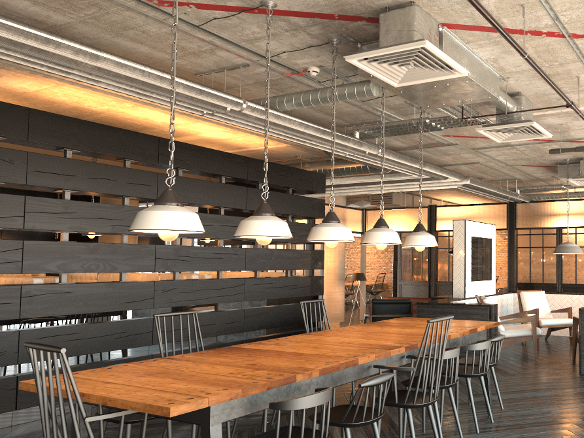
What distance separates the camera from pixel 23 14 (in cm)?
452

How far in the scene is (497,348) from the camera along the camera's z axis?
4875 mm

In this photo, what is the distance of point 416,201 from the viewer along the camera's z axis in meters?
13.1

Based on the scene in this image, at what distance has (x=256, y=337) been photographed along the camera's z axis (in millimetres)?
7468

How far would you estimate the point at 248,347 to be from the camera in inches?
163

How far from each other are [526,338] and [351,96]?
4619mm

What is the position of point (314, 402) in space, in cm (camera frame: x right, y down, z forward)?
(11, 93, 281)

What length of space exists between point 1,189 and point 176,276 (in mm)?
5896

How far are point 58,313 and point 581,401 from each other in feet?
16.4

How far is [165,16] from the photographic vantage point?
425 centimetres

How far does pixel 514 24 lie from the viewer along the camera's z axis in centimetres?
364

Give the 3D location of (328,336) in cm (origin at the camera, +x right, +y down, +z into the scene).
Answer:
(30, 97, 455)

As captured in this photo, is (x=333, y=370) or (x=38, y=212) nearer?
(x=333, y=370)

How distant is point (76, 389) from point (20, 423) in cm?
328

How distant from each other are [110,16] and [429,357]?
323 centimetres

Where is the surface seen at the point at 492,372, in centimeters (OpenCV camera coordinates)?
(185, 147, 486)

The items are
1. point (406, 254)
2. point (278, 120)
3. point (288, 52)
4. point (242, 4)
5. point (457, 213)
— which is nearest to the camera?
point (242, 4)

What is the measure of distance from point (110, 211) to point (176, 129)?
1.95m

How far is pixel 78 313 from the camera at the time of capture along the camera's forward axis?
232 inches

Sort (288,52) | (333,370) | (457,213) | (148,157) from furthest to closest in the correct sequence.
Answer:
(457,213) > (148,157) > (288,52) > (333,370)

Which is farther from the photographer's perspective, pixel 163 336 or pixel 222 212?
pixel 222 212

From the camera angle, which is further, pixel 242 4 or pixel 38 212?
pixel 38 212

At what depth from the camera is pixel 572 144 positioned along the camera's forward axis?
7.02 m
